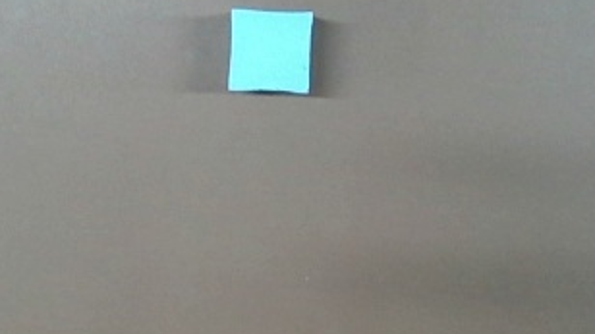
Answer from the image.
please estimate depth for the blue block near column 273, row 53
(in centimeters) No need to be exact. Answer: 55 centimeters
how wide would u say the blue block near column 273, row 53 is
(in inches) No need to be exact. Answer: 2 inches
